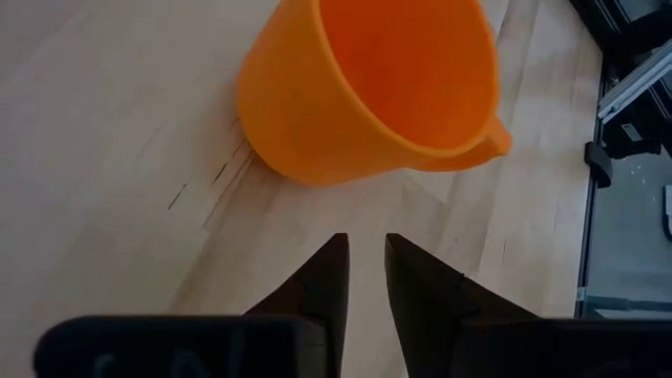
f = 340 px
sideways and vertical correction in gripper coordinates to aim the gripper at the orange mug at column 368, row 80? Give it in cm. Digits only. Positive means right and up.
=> [0.5, 5.0]
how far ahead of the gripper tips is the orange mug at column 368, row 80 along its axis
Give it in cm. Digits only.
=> 8.9
